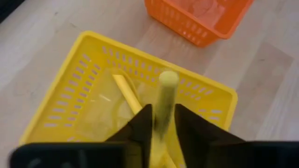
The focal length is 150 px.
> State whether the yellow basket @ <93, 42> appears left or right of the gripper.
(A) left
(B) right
(A)
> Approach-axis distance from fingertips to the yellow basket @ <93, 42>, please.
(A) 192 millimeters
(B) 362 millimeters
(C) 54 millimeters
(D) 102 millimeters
(C)
